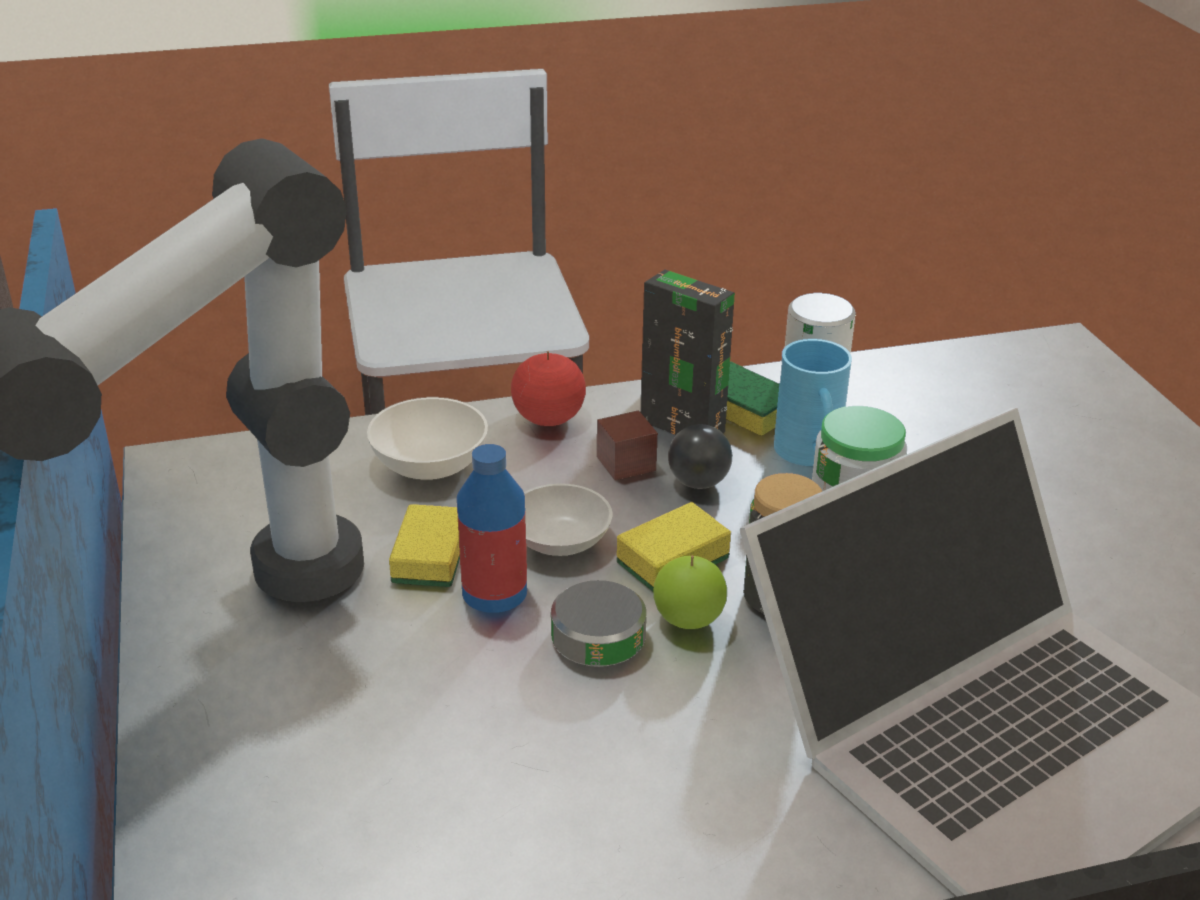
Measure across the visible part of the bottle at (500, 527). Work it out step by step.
Physical span ≈ 6.0 cm
Opposite edges: (458, 530), (525, 526)
Apparent span = √((525 - 458)² + (530 - 526)²) = 67 px
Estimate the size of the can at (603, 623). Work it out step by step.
Physical span ≈ 8.2 cm
Opposite edges: (551, 623), (645, 623)
Apparent span = 645 - 551 = 94 px
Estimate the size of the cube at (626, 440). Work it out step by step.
Physical span ≈ 6.6 cm
Opposite edges: (620, 414), (634, 475)
Apparent span = √((634 - 620)² + (475 - 414)²) = 63 px
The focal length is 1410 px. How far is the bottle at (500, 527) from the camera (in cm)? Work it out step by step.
Distance from the camera = focal length · physical span / apparent span = 1410 · 6.0 / 67 = 126.3 cm
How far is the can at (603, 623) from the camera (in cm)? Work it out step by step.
Distance from the camera = focal length · physical span / apparent span = 1410 · 8.2 / 94 = 123.0 cm
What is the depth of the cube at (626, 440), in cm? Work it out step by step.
Distance from the camera = focal length · physical span / apparent span = 1410 · 6.6 / 63 = 147.7 cm
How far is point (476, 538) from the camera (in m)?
1.247
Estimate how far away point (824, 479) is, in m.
1.351
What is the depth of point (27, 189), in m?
4.360
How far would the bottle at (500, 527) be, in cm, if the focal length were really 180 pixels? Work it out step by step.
Distance from the camera = focal length · physical span / apparent span = 180 · 6.0 / 67 = 16.1 cm
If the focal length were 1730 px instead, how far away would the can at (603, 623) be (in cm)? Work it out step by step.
Distance from the camera = focal length · physical span / apparent span = 1730 · 8.2 / 94 = 150.9 cm
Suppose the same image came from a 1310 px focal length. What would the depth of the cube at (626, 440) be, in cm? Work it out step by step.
Distance from the camera = focal length · physical span / apparent span = 1310 · 6.6 / 63 = 137.2 cm
